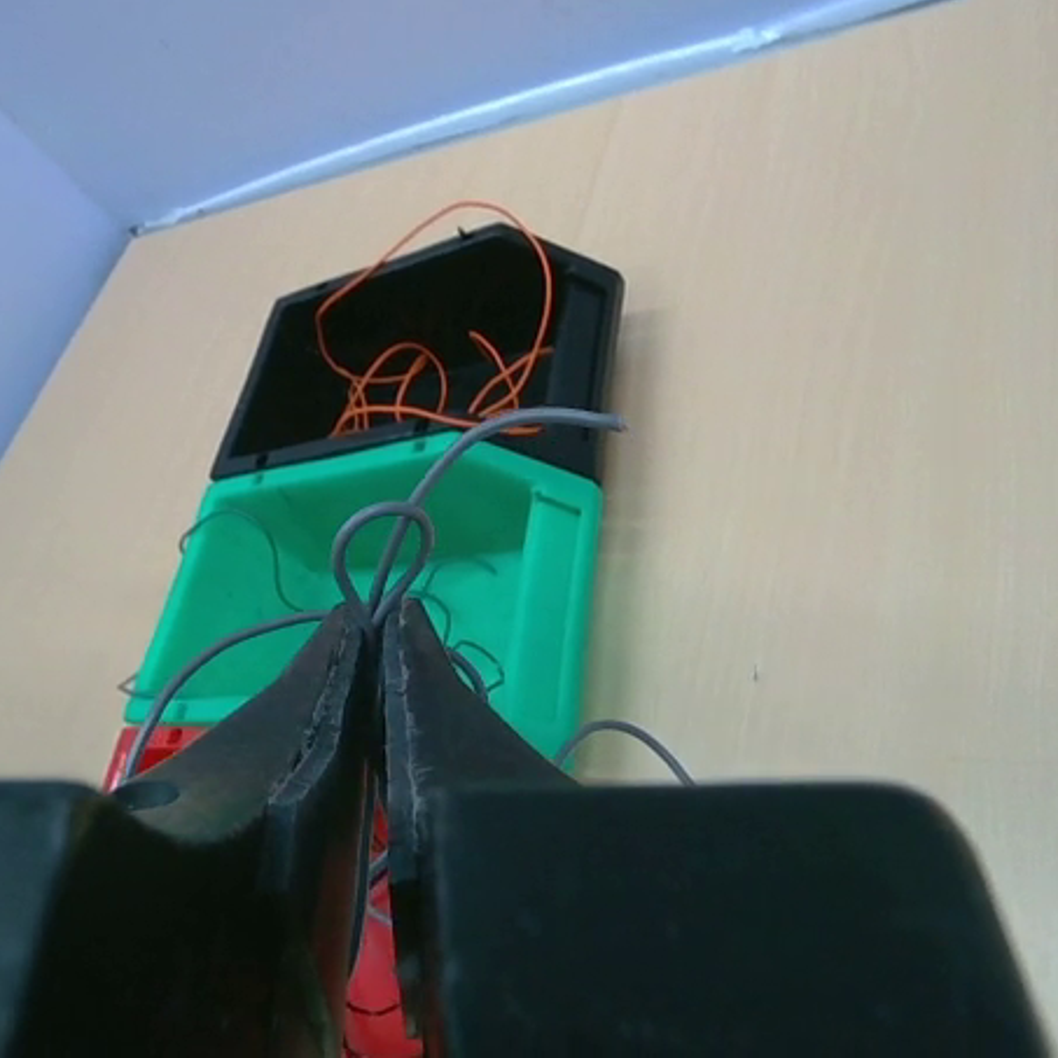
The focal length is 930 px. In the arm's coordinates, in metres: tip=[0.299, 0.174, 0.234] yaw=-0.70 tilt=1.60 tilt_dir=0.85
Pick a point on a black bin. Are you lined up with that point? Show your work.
Black bin: pixel (477, 281)
Going straight down, the gripper lands at: (762, 949)
Gap right in the image ≈ -0.039 m
Gap up in the image ≈ 0.291 m
Image right, in the arm's axes = (cos(yaw), sin(yaw)) = (cos(-0.70), sin(-0.70)) = (0.765, -0.644)
Image up, in the arm's axes = (-sin(yaw), cos(yaw)) = (0.644, 0.765)
Move = gap right × image right + gap up × image up = -0.039 × (0.765, -0.644) + 0.291 × (0.644, 0.765) = (0.158, 0.248) m
Target = tip + move = (0.299, 0.174) + (0.158, 0.248) = (0.457, 0.422) m
Length of the move = √(0.158² + 0.248²) = 0.294 m
Lined up (within 0.02 m)? 0.294 ≥ 0.02, so no
